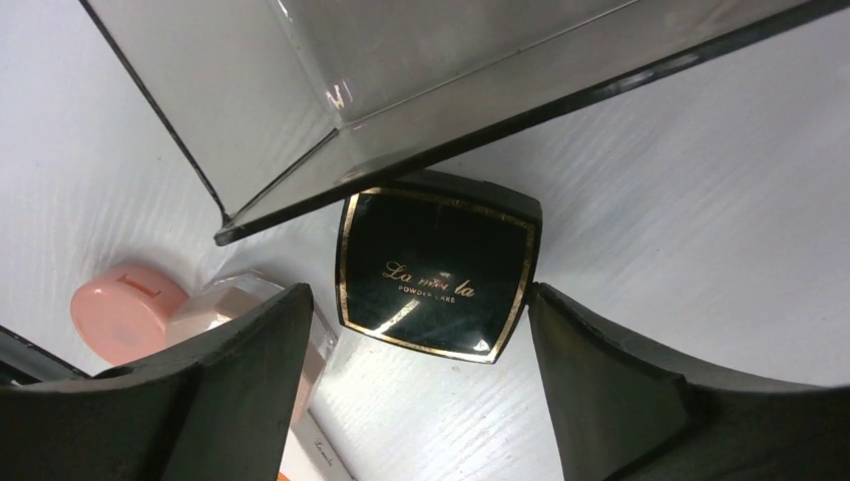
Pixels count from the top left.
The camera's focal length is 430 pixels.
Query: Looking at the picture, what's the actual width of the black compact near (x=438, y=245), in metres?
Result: 0.07 m
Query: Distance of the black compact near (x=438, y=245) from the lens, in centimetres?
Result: 14 cm
